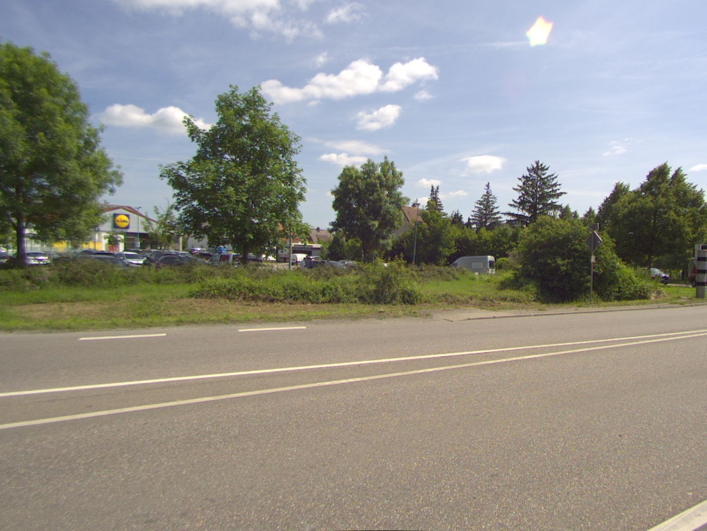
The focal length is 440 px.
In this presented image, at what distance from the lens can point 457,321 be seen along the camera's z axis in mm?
11245

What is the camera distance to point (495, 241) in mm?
49805

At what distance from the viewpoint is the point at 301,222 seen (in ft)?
78.9

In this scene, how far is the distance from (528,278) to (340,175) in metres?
14.2

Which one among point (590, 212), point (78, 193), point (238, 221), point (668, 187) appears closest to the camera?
point (78, 193)

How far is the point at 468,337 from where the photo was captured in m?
8.81

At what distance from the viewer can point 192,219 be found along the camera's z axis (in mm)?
20583

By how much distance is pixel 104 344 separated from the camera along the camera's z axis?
8.07 metres

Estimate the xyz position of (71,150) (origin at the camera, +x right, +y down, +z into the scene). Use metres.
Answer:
(-8.83, -3.46, 14.39)

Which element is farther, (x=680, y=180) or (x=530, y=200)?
(x=530, y=200)

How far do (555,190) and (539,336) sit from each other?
6534cm

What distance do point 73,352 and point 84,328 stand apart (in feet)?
8.44

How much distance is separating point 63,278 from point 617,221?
122 feet

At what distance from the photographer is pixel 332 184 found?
29384mm

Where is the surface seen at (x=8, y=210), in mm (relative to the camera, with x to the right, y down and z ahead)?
(-11533, -1766, 15455)

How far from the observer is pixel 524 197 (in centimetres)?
6746

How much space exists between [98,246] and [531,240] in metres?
57.2

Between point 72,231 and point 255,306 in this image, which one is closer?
point 255,306

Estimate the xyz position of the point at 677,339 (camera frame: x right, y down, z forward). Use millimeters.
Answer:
(6908, 1508, 8809)

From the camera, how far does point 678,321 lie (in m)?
11.8

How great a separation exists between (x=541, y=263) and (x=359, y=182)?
12.2m

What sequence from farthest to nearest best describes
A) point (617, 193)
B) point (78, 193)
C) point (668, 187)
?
point (617, 193) > point (668, 187) > point (78, 193)
